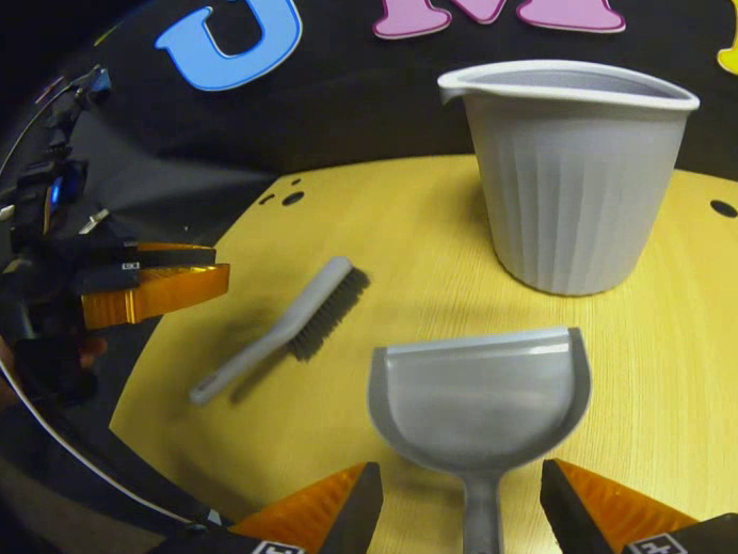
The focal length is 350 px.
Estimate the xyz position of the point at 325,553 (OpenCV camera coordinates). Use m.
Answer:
(-0.020, 0.090, 0.070)

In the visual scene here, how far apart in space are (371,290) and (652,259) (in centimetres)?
36.4

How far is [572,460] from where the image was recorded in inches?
8.29

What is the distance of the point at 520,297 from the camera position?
0.359 m

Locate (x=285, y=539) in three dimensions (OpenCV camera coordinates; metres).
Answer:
(-0.034, 0.090, 0.076)

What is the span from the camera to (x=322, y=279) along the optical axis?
414 millimetres

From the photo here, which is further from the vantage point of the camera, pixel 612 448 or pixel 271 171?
pixel 271 171

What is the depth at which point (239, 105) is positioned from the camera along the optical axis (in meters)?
0.574

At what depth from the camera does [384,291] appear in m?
0.440

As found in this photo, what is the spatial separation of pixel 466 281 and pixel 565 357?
165mm

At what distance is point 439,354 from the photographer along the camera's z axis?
318 millimetres

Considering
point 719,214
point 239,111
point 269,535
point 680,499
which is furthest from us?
point 239,111

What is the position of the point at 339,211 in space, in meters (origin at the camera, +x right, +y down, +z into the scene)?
(-0.057, -0.135, 0.620)

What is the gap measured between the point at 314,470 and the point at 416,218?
42.1 cm

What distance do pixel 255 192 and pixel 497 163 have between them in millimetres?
721

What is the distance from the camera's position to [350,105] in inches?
21.83

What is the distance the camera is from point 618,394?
0.231 metres

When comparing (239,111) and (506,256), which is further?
(239,111)

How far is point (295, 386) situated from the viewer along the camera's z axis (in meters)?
0.378

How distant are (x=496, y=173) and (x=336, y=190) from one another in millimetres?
454

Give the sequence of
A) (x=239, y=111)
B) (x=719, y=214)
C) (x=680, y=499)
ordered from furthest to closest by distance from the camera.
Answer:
(x=239, y=111)
(x=719, y=214)
(x=680, y=499)

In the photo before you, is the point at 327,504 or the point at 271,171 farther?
the point at 271,171

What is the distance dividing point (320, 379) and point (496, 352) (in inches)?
7.90
